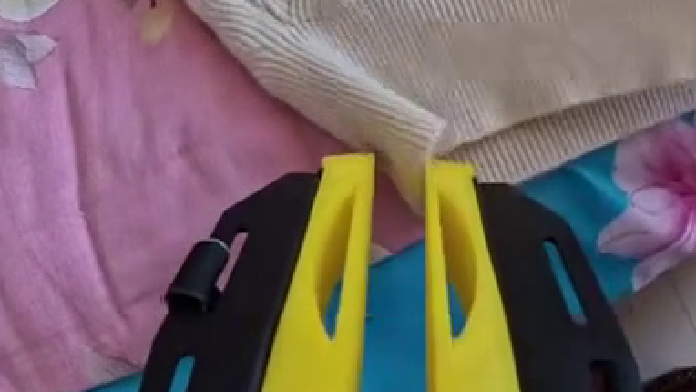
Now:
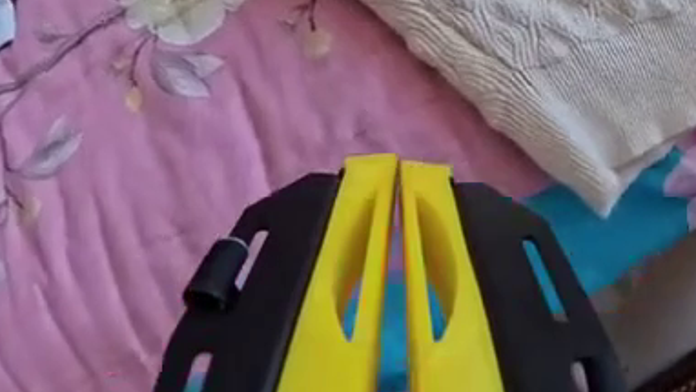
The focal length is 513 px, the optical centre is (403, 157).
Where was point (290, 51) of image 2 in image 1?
[125, 34]
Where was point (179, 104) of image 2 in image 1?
[1, 95]
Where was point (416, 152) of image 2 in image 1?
[247, 176]
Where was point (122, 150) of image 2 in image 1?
out of view
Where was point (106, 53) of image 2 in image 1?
out of view
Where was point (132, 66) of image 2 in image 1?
out of view
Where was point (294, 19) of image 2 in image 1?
out of view
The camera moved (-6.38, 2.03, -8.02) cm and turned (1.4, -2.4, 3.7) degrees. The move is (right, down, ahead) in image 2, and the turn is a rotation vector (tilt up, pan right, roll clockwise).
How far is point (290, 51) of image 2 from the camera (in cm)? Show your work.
Same point in image 1: (125, 34)
Lens distortion: too large to triangulate
Depth by eye ~ 32.1 cm
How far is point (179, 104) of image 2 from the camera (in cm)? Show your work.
Same point in image 1: (1, 95)
Lens distortion: too large to triangulate
Depth by eye ~ 32.0 cm
